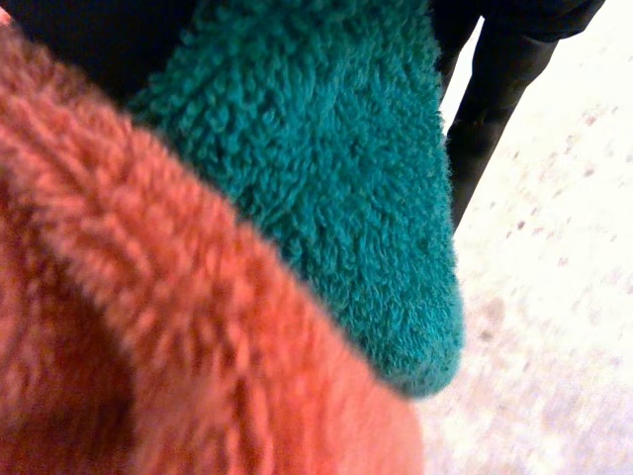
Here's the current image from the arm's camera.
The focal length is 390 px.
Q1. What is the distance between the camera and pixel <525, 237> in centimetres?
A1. approximately 46.9 cm

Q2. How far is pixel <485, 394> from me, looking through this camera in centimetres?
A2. approximately 43.4 cm

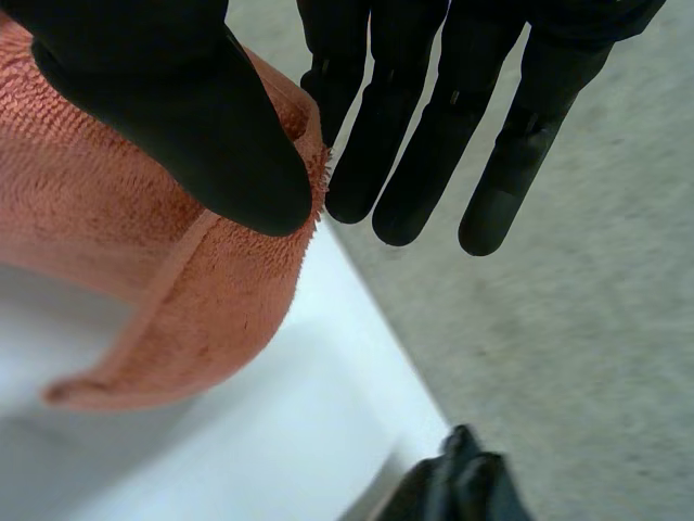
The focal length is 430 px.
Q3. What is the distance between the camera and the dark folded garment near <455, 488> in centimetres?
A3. approximately 32.0 cm

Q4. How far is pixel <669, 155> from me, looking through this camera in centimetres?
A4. approximately 51.4 cm

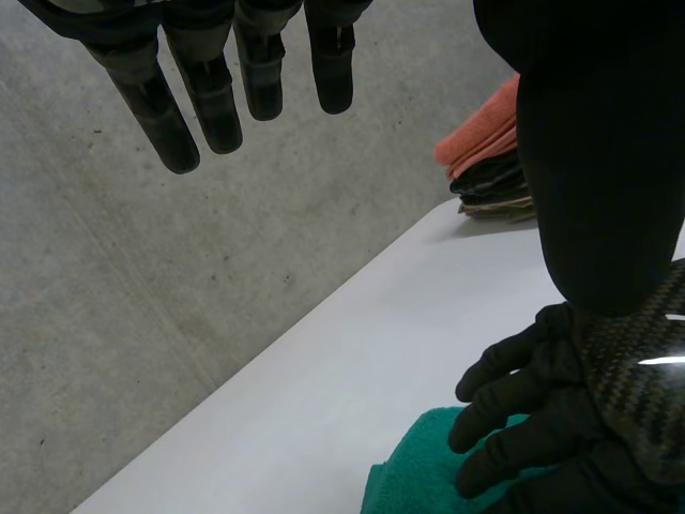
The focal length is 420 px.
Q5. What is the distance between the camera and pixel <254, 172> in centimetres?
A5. approximately 74.2 cm

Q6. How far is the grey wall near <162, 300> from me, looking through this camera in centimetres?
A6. approximately 64.3 cm

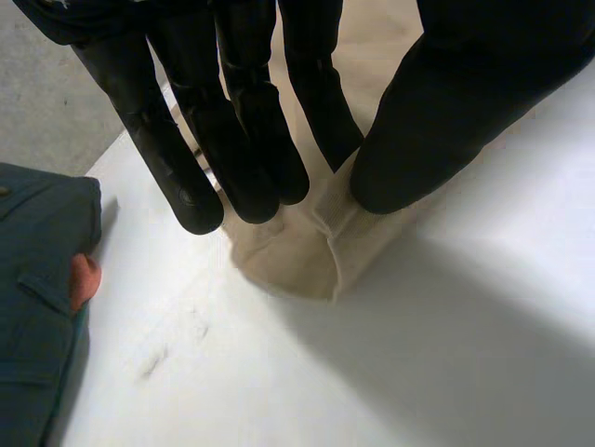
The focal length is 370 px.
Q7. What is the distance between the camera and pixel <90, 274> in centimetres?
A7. approximately 38.1 cm

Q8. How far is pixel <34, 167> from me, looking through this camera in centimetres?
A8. approximately 65.0 cm

